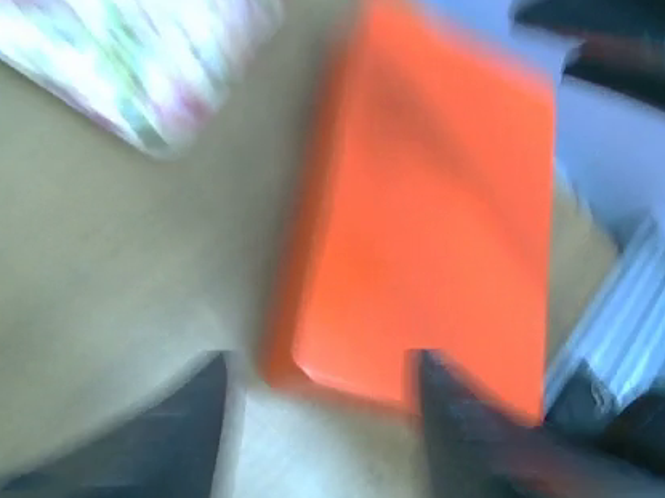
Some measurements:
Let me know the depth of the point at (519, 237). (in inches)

~19.6 inches

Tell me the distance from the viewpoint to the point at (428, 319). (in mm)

~435 millimetres

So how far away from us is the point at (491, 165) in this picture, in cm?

~50.8 centimetres

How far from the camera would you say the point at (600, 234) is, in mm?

~653 millimetres

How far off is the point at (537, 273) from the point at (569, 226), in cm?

~16.5 centimetres

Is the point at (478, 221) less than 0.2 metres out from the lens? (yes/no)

no

